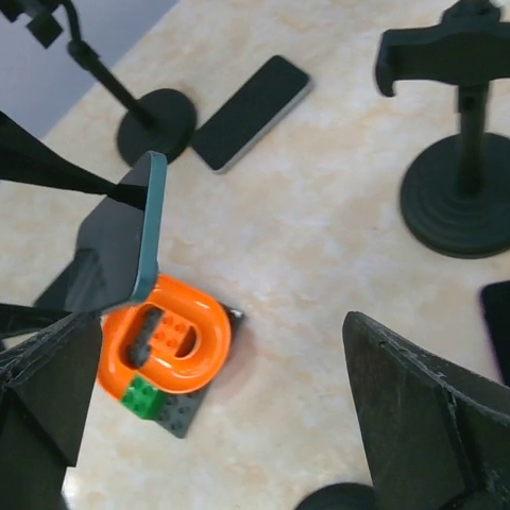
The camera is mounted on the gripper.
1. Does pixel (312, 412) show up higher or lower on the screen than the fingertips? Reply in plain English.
Pixel (312, 412) is lower in the image.
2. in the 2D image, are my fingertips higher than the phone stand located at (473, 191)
No.
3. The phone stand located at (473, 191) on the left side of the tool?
No.
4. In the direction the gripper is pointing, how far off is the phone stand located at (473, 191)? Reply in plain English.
Counting only the direction the gripper points, the phone stand located at (473, 191) is ahead of the jaw tips by 19.6 cm.
